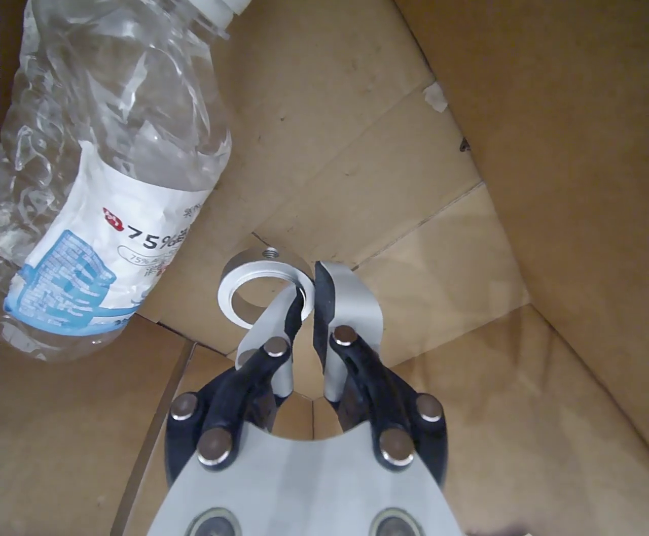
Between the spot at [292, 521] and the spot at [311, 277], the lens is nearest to the spot at [292, 521].
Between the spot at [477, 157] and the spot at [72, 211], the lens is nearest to the spot at [72, 211].
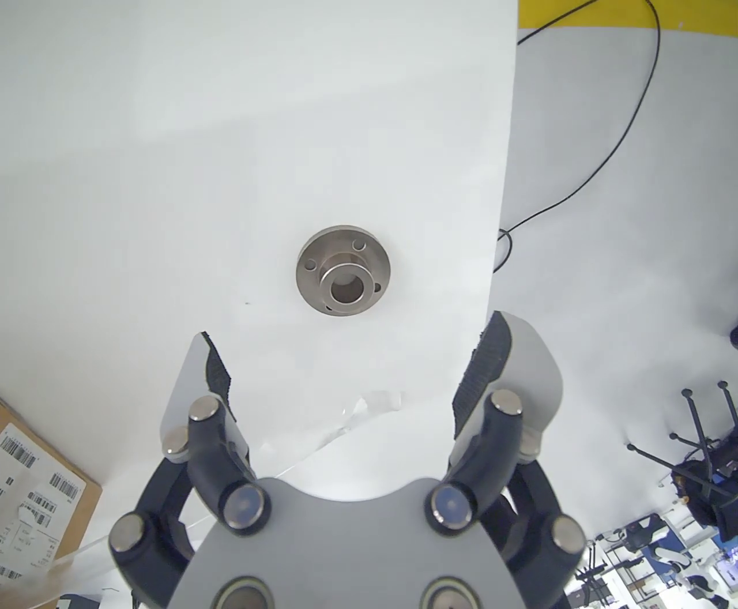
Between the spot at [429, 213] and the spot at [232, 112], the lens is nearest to the spot at [232, 112].
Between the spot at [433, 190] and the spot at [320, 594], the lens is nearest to the spot at [320, 594].
